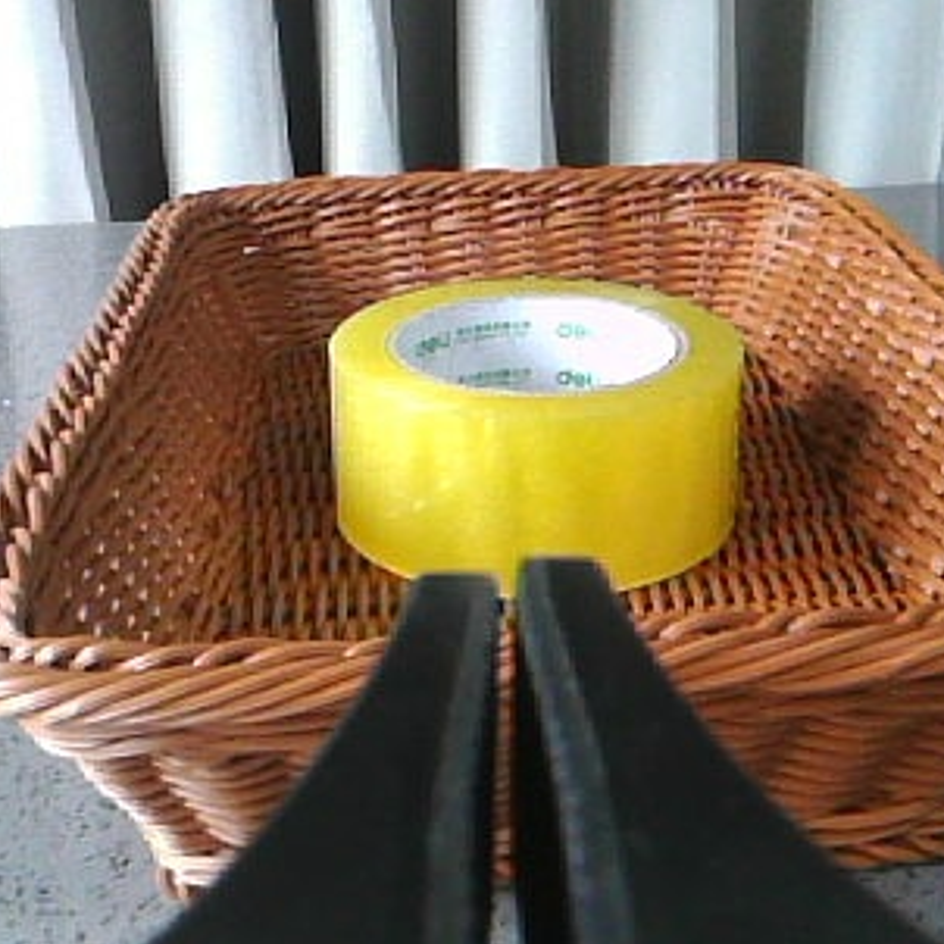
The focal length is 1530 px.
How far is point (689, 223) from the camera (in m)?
0.561
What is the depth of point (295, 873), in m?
0.072
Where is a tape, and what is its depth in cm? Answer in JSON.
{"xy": [517, 417], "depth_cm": 35.5}
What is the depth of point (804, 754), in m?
0.286
